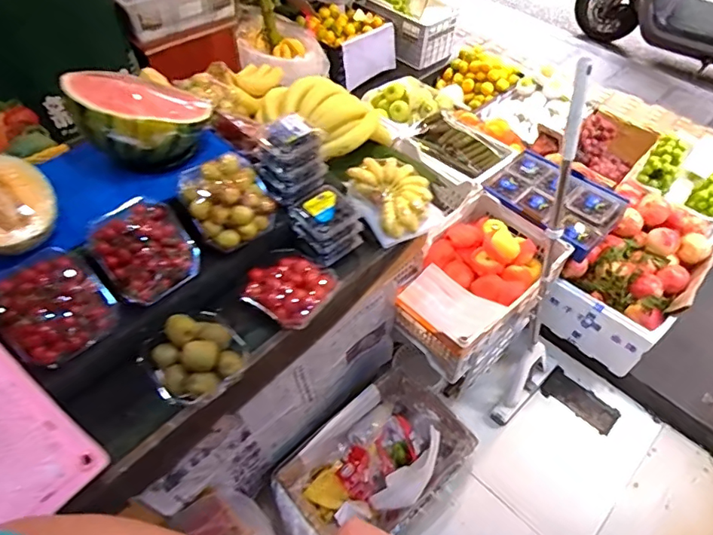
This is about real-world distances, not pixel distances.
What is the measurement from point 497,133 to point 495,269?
2.197ft

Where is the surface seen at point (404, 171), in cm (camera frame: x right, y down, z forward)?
(10.1, -20.3, 106.3)

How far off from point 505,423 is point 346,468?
57.9 cm

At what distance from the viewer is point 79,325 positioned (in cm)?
76.4

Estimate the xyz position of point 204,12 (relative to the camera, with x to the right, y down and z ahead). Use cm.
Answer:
(-65.4, -109.8, 216.7)

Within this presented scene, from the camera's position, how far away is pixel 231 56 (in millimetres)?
2408

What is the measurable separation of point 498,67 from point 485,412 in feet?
5.390

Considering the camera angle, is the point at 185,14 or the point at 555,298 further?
the point at 185,14

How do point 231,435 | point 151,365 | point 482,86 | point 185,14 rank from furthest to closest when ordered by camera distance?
1. point 482,86
2. point 185,14
3. point 231,435
4. point 151,365

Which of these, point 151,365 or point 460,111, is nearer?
point 151,365

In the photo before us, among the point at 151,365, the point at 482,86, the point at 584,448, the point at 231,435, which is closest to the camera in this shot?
the point at 151,365

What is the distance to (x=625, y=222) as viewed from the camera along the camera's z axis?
1.737 metres

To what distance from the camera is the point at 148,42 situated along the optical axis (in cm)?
210.6

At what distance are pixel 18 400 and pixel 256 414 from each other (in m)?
0.619

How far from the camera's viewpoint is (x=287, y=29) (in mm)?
2640

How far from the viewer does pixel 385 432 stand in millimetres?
1550

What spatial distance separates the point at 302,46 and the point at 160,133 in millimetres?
1869

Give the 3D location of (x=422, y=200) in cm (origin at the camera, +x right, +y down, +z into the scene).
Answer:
(13.4, -13.7, 102.6)

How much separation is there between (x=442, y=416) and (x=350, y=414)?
0.914ft

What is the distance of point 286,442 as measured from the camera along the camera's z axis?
1.452 metres

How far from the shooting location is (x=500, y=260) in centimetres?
157.8

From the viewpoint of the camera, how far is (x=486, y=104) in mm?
2339
